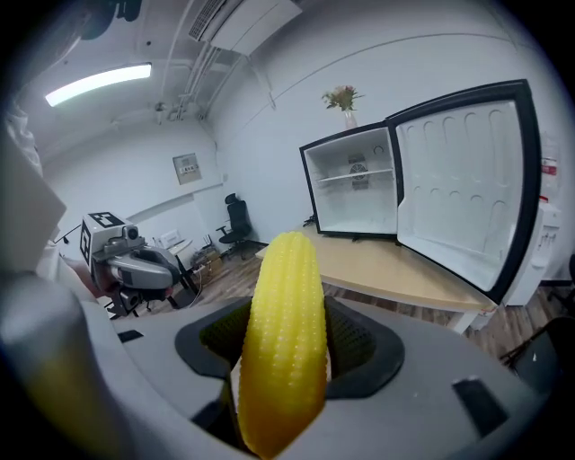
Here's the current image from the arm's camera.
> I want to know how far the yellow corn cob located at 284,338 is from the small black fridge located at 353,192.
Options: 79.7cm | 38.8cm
79.7cm
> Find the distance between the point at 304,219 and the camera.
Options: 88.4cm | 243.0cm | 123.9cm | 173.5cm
173.5cm
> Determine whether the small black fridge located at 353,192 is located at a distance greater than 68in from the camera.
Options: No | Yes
No
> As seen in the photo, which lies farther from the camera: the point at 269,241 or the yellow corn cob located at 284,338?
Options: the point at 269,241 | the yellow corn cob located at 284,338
the point at 269,241
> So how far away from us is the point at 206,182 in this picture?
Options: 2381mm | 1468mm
2381mm
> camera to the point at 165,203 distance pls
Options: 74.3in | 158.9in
74.3in
